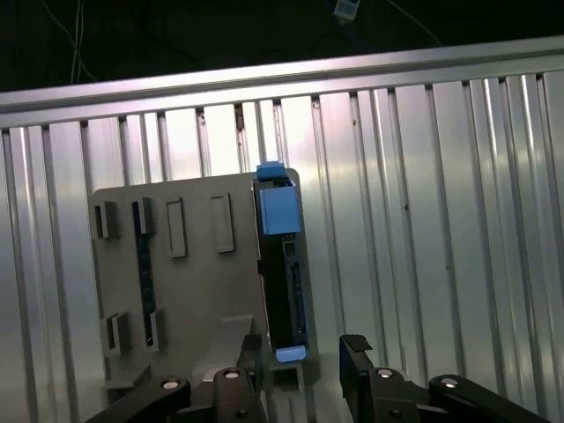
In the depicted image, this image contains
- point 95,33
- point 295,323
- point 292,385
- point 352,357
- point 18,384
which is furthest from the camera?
point 95,33

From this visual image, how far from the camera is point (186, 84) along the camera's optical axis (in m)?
0.359

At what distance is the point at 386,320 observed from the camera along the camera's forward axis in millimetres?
358

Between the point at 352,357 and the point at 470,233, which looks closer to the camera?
the point at 352,357

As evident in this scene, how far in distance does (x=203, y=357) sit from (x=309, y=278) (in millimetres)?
132

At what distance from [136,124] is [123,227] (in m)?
0.107

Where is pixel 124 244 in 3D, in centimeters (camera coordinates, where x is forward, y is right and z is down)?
(34.8, -15.5, 2.9)

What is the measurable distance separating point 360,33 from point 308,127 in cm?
103.6

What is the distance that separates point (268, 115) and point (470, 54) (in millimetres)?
221

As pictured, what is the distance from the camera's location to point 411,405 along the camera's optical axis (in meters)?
0.096

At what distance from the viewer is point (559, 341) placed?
361 mm

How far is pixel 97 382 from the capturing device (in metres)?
0.353

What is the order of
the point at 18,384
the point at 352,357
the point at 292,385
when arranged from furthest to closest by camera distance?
the point at 18,384 → the point at 292,385 → the point at 352,357

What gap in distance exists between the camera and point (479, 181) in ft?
1.197

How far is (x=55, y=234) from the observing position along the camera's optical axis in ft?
1.169

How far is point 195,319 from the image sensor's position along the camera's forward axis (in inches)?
13.70

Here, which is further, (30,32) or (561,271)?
(30,32)

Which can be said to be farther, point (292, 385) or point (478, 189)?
point (478, 189)

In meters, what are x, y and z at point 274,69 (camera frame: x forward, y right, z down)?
(0.361, -0.006, -0.152)

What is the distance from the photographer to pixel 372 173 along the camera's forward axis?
1.188 ft

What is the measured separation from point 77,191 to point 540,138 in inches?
19.19

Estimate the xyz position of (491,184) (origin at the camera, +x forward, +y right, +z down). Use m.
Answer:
(0.364, 0.222, -0.032)

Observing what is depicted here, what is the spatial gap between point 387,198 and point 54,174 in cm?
34.5
